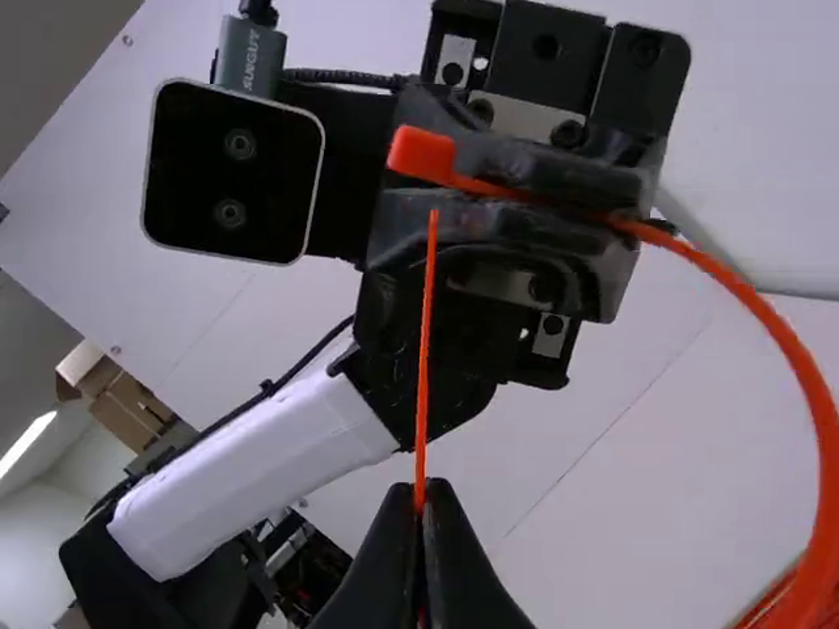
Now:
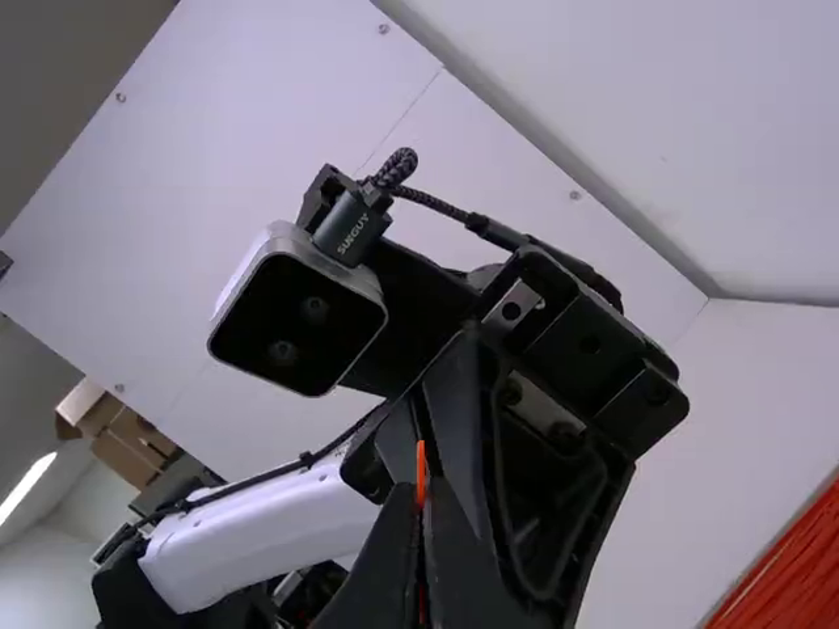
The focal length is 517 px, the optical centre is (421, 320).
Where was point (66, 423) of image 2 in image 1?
[66, 384]
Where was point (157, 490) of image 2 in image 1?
[150, 454]
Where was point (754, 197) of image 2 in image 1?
[808, 180]
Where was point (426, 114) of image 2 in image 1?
hidden
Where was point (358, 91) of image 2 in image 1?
[382, 47]
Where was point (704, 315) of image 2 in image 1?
[732, 307]
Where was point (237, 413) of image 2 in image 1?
[238, 382]
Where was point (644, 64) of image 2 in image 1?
[703, 25]
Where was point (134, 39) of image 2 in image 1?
out of view
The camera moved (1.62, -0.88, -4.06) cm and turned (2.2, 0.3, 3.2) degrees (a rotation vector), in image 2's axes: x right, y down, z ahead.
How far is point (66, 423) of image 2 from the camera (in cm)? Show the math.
In image 1: (66, 384)
Lens distortion: small
Without the rotation = (66, 384) rotated by (-2.2, -0.3, -3.2) degrees = (64, 425)
Parallax in x = 64 - 66 = -2 px, too small to triangulate
Depth by eye: about 294.1 cm
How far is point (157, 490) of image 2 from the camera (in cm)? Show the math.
In image 1: (150, 454)
Lens distortion: small
Without the rotation = (150, 454) rotated by (-2.2, -0.3, -3.2) degrees = (152, 491)
Parallax in x = 152 - 157 = -5 px, too small to triangulate
Depth by eye: about 174.9 cm
